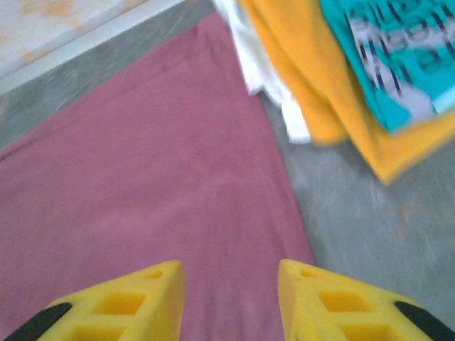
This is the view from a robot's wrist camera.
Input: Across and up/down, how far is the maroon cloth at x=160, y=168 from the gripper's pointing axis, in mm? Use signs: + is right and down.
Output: [-67, 43]
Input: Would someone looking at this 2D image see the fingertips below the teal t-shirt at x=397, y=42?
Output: yes
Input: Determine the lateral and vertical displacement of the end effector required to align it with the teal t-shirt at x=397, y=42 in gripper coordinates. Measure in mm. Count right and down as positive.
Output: [103, -68]
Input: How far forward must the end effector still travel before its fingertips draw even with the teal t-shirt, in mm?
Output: 120
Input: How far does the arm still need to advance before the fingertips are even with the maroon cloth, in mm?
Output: 167
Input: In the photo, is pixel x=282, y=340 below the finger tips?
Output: yes
